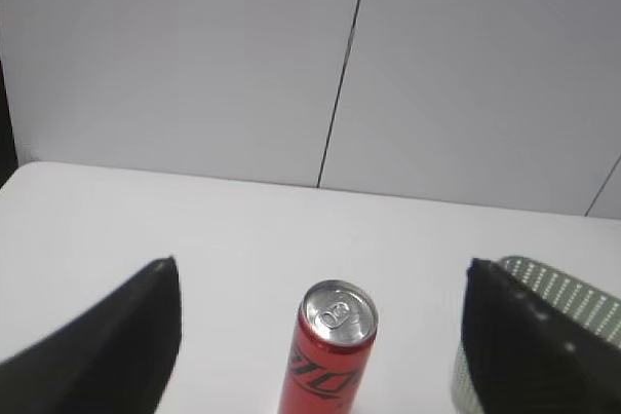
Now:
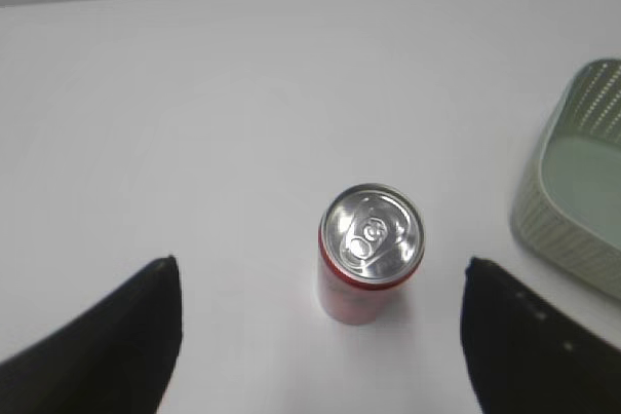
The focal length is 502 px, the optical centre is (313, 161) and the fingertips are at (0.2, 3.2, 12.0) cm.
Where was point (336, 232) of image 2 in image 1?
[312, 309]
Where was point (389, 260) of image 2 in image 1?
[350, 333]
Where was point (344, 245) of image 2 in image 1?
[318, 317]
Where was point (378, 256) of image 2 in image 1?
[342, 328]
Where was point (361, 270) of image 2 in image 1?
[330, 337]
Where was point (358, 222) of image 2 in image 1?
[330, 304]
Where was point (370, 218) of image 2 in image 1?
[338, 302]
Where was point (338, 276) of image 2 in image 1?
[311, 341]
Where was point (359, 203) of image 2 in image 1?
[332, 293]
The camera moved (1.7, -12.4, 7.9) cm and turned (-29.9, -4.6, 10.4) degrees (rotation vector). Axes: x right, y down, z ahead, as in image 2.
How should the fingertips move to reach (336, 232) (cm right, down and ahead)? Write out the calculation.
Same point in image 1: (312, 309)
Lens distortion: small
Without the rotation = (312, 309) rotated by (29.9, 4.6, -10.4) degrees = (355, 36)
Disparity in y = 36 - 232 = -196 px
Pixels from centre = 36 - 161 = -125 px
Depth = (focal length · move down - pixels from centre · move ahead) / disparity = (502 · (-12.4) - (-125) · 7.9) / (-196) = (-6224.8 - (-987.5)) / (-196) = -5237.3 / (-196) = 26.7 cm
Right of the camera = (x - centre x) · depth / focal length = (336 - 313) · 26.7 / 502 = 1.2 cm
Down from the camera = (y - centre y) · depth / focal length = (232 - 161) · 26.7 / 502 = 3.8 cm
From the fingertips = (right, down, depth) - fingertips = (1.2, 3.8, 26.7) - (0.2, 3.2, 12.0) = (1.0, 0.6, 14.7) cm
Between the fingers? no
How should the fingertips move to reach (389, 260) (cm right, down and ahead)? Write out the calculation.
Same point in image 1: (350, 333)
Lens distortion: small
Without the rotation = (350, 333) rotated by (29.9, 4.6, -10.4) degrees = (396, 52)
Disparity in y = 52 - 260 = -208 px
Pixels from centre = 52 - 161 = -109 px
Depth = (focal length · move down - pixels from centre · move ahead) / disparity = (502 · (-12.4) - (-109) · 7.9) / (-208) = (-6224.8 - (-861.1)) / (-208) = -5363.7 / (-208) = 25.8 cm
Right of the camera = (x - centre x) · depth / focal length = (389 - 313) · 25.8 / 502 = 3.9 cm
Down from the camera = (y - centre y) · depth / focal length = (260 - 161) · 25.8 / 502 = 5.1 cm
From the fingertips = (right, down, depth) - fingertips = (3.9, 5.1, 25.8) - (0.2, 3.2, 12.0) = (3.7, 1.9, 13.8) cm
Between the fingers? no
